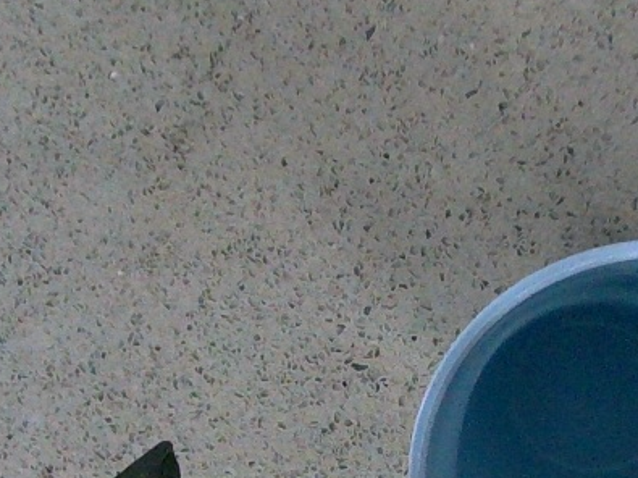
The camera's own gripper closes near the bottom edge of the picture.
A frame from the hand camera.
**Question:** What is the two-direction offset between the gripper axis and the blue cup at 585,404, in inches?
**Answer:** The alignment correction needed for the blue cup at 585,404 in the gripper's own frame is 2.1in right and 1.9in down.

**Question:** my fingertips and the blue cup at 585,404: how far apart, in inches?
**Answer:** The fingertips are 4.3in from the blue cup at 585,404.

